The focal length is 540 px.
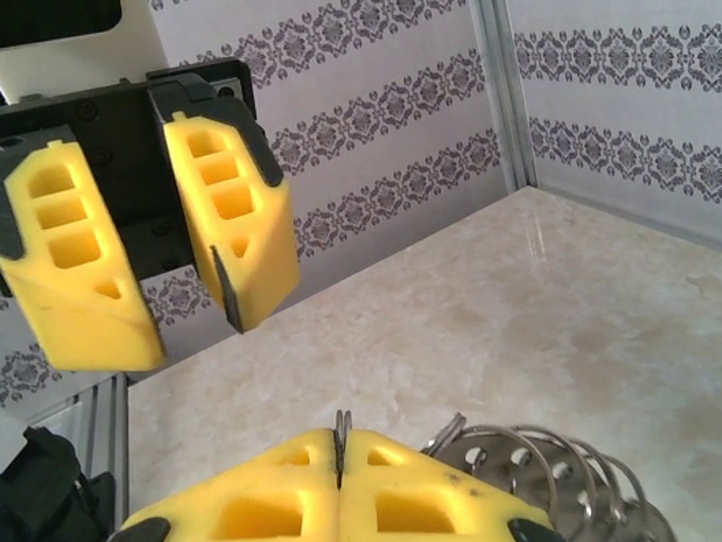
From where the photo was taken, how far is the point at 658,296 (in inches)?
23.19

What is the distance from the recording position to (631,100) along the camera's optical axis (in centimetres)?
67.7

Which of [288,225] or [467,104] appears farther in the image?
[467,104]

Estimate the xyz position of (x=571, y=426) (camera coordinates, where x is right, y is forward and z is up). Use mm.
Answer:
(186, 486, -138)

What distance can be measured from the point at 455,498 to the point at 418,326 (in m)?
0.609

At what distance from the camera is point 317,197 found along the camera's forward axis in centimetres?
81.9

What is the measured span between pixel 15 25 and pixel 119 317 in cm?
8.8

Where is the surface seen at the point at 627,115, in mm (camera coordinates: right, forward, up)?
(342, 695, 200)

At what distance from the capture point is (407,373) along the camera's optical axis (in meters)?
0.611

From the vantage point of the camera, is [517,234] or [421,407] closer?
[421,407]

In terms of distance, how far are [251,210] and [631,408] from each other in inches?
17.78

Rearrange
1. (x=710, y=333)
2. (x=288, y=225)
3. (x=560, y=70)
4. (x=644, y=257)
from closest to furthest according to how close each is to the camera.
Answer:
(x=288, y=225) < (x=710, y=333) < (x=644, y=257) < (x=560, y=70)

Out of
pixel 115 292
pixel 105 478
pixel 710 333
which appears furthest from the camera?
pixel 105 478

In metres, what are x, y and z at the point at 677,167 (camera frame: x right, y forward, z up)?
(0.386, 0.662, 0.127)

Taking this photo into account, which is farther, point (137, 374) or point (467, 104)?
point (467, 104)

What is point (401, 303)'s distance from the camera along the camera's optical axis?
73.0 centimetres

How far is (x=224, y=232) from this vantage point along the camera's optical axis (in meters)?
0.132

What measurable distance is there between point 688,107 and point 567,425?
15.45 inches

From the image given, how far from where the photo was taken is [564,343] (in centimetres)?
57.4

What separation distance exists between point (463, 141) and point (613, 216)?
26.7cm

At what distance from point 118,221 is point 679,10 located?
62.8 cm

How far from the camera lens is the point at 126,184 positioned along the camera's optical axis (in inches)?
6.81

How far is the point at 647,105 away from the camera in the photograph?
2.169 ft
